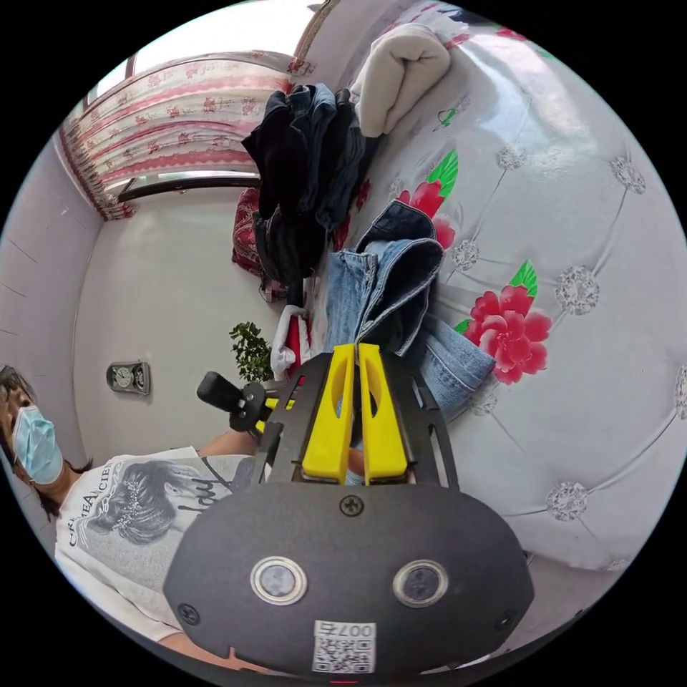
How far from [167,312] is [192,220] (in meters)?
0.947

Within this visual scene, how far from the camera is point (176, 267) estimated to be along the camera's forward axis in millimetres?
1303

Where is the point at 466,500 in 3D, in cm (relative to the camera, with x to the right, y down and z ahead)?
(3.4, 4.3, 4.3)

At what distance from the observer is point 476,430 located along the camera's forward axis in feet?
0.492

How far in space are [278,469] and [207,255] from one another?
2.039 metres

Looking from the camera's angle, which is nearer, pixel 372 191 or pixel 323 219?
pixel 372 191

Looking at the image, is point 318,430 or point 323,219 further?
point 323,219

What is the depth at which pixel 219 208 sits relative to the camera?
4.779ft

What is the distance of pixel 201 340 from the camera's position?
53.83 inches

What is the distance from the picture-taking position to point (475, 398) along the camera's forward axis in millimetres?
155

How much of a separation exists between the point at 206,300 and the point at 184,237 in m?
0.727

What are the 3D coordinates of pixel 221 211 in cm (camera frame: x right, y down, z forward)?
(-123.8, -136.3, 146.9)

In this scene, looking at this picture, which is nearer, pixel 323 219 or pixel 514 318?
pixel 514 318

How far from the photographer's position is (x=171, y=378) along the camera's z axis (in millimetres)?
1237

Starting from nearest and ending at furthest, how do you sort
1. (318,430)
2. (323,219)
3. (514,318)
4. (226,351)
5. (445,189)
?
(318,430)
(514,318)
(445,189)
(323,219)
(226,351)

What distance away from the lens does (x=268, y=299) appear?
1545 mm

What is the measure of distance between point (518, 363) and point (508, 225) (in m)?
0.114

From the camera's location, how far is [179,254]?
131.9cm

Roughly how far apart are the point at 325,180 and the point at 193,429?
1.788m

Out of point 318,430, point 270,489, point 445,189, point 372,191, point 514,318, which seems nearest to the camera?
point 270,489

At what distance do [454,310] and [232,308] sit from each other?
170.7 cm

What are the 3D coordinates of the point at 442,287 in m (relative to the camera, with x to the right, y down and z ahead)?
(0.100, -0.067, 0.194)

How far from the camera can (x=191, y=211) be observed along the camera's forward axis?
1.337 metres
